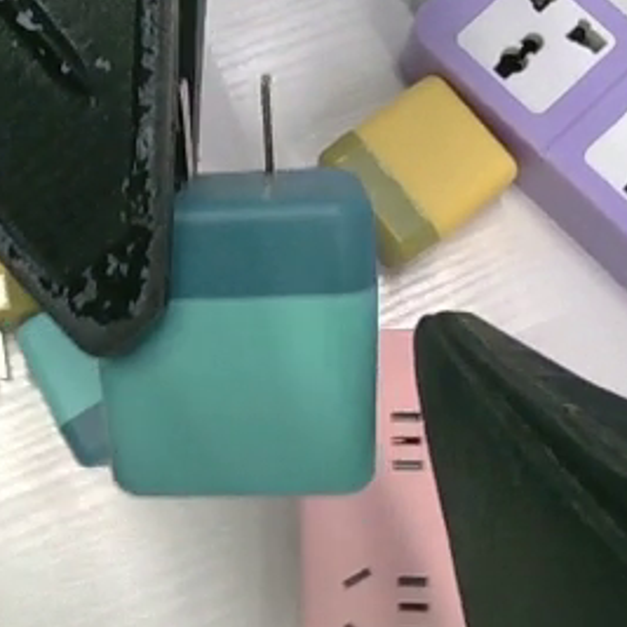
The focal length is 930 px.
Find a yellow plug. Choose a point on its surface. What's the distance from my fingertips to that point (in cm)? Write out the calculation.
Where the fingertips would meet: at (190, 327), depth ≈ 14.9 cm
Yellow plug: at (428, 160), depth ≈ 26.5 cm
Ahead = object depth - fingertip depth = 26.5 - 14.9 = 11.6 cm
Right of the fingertips ≈ 6.7 cm
Down from the fingertips ≈ -3.3 cm
Distance = sqrt(ahead^2 + right^2 + down^2) = sqrt(11.6^2 + 6.7^2 + (-3.3)^2) = 13.8 cm
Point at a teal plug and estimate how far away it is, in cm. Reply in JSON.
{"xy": [245, 395], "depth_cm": 13.0}
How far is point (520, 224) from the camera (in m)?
0.284
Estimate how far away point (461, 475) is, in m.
0.124
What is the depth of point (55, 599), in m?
0.273
